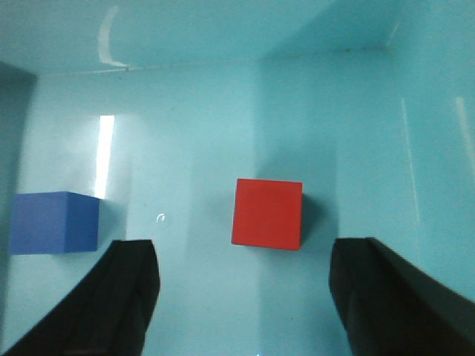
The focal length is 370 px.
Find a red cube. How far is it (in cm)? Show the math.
Position in the image: (267, 213)
Edge pixels: (266, 247), (270, 180)
Size in pixels = √((270 - 266)² + (247 - 180)²) = 67 px
Physical size ≈ 3.5 cm
Depth = focal length · physical size / size in pixels = 370 · 3.5 / 67 = 19.3 cm
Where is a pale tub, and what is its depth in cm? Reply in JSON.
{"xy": [223, 44], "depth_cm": 23.7}
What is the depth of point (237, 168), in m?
0.236
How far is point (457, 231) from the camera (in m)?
0.171
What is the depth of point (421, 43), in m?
0.190
